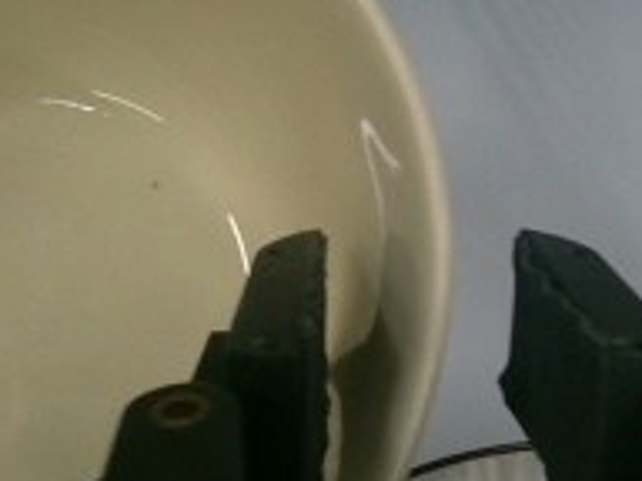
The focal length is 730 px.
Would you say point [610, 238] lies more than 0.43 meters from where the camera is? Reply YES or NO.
NO
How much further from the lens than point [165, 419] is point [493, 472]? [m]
0.076 meters
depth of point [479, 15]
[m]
0.227 meters
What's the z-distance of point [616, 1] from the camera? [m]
0.224 meters
